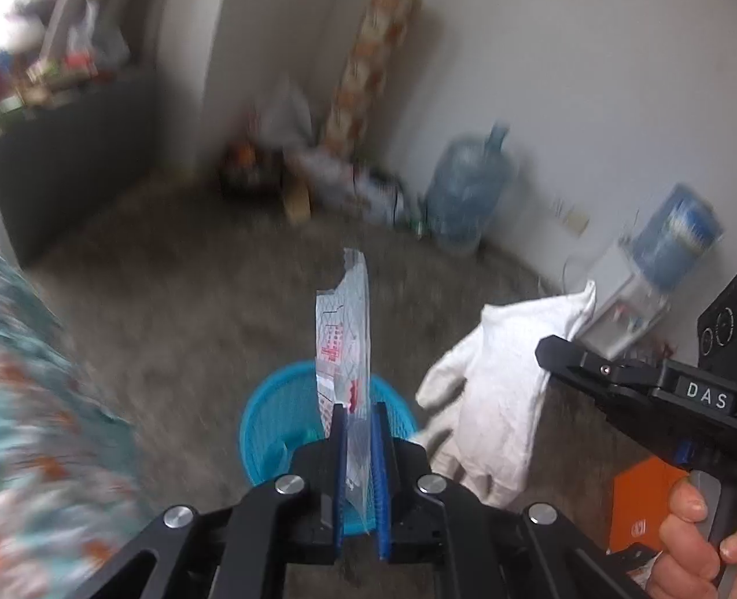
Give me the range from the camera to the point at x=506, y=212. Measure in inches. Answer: 51.4
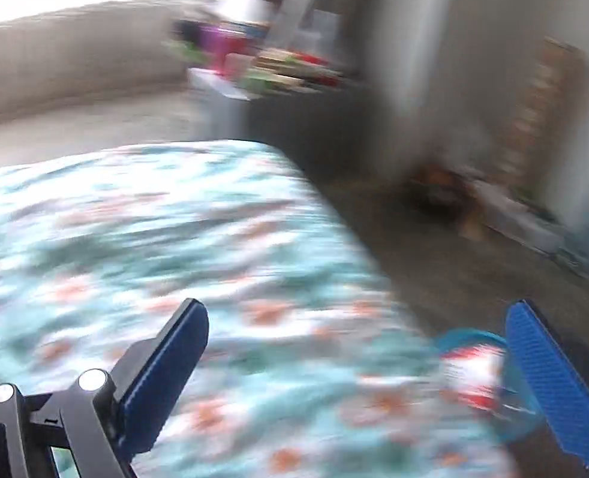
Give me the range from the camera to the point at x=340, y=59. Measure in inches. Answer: 52.3
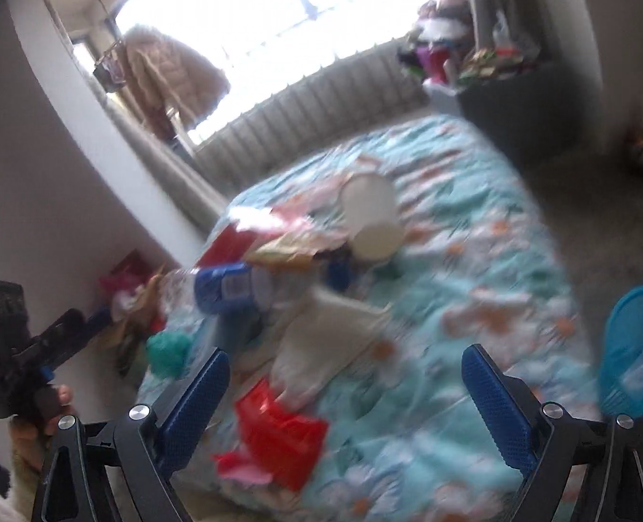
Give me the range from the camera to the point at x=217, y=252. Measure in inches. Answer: 15.9
